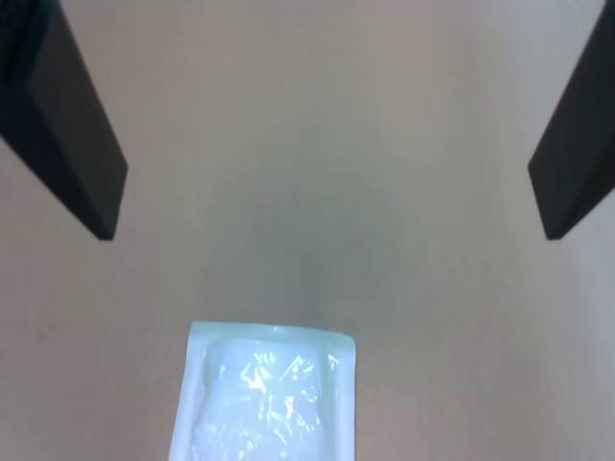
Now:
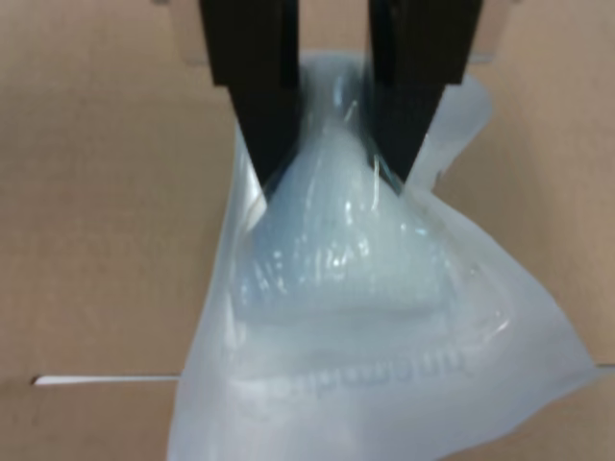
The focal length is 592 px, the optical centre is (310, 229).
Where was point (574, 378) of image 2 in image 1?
out of view
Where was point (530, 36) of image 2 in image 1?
[429, 268]
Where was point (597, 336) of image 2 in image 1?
out of view
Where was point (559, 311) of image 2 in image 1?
out of view
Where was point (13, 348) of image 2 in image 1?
out of view
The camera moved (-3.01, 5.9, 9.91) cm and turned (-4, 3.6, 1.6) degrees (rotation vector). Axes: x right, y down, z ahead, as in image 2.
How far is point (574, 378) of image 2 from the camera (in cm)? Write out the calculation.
Match in image 1: out of view, so can't triangulate
Depth by eye ≈ 13.7 cm
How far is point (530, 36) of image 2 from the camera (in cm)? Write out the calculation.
Match in image 1: (429, 268)
Lens distortion: small
With the camera's turn undone = (429, 268) rotated by (4, -3.6, -1.6) degrees = (391, 224)
Parallax in y = 224 − 36 = 188 px
Pixels from centre = 224 − 229 = -5 px
Depth = (focal length × move down − pixels from centre × move ahead) / parallax = (592 × 5.9 − (-5) × 9.91) / 188 = (3492.8 − (-49.55)) / 188 = 3542.35 / 188 = 18.8 cm
